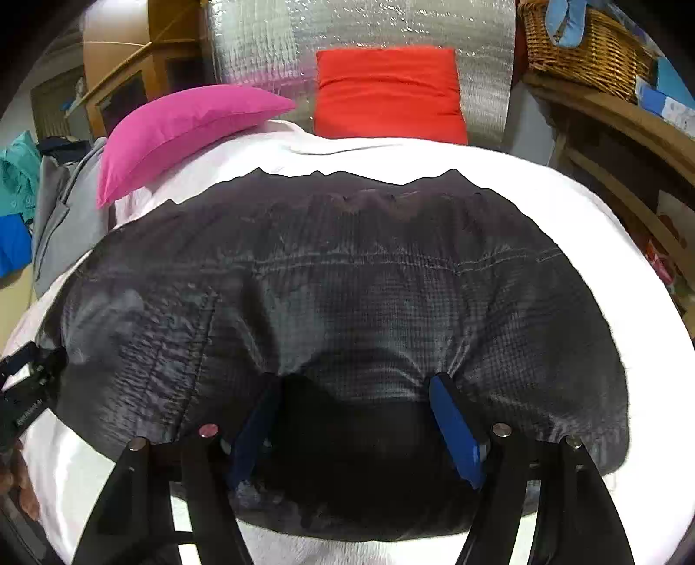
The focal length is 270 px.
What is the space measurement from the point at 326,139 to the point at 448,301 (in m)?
0.506

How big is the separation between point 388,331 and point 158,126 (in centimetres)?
47.5

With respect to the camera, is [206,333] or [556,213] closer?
[206,333]

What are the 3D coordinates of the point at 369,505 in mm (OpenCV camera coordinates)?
(7, 76, 82)

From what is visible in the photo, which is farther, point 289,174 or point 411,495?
point 289,174

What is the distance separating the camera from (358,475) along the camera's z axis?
0.091 m

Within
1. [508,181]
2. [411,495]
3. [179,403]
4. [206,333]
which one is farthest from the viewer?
[508,181]

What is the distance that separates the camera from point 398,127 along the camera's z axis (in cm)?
51.0

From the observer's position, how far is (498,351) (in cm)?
11.7

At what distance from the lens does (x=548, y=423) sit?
0.294 feet

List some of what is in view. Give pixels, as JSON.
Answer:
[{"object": "silver foil panel", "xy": [356, 31]}, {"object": "wicker basket", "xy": [580, 51]}]

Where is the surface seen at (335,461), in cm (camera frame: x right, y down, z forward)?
(-0.7, 6.2, 9.5)

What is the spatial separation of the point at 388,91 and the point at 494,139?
398 millimetres

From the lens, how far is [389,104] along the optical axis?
1.650 feet

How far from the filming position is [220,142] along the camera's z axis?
0.383 meters

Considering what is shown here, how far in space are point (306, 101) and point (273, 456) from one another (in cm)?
92.4

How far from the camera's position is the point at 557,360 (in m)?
0.108

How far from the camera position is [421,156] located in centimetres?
39.3
